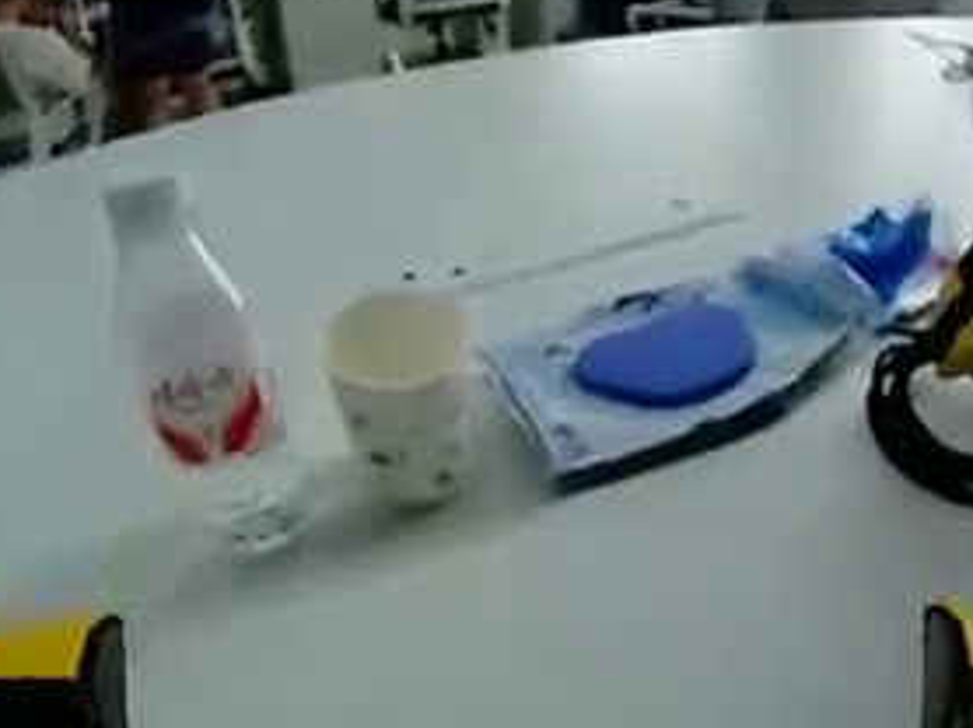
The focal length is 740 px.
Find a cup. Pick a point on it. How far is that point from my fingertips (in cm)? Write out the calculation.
Where the fingertips would meet: at (485, 593), depth ≈ 12.4 cm
Cup: at (400, 351), depth ≈ 33.7 cm
Ahead = object depth - fingertip depth = 33.7 - 12.4 = 21.3 cm
Right of the fingertips ≈ -4.3 cm
Down from the fingertips ≈ -3.0 cm
Distance = sqrt(ahead^2 + right^2 + down^2) = sqrt(21.3^2 + (-4.3)^2 + (-3.0)^2) = 21.9 cm
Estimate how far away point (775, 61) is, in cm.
99.4
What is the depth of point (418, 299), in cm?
33.6
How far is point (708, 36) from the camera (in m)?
1.128
